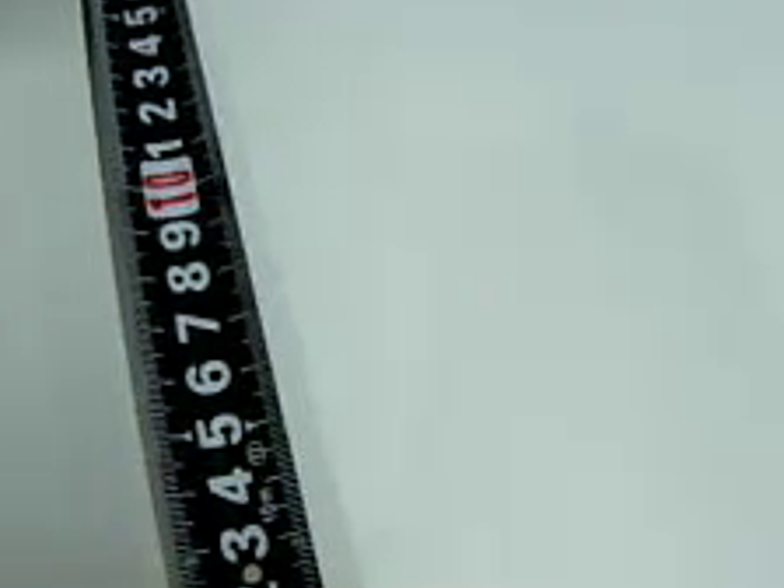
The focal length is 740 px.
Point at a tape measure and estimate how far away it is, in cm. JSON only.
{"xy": [225, 484], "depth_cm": 11.7}
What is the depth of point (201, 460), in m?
0.119
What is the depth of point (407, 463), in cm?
14.0
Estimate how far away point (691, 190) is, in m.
0.157
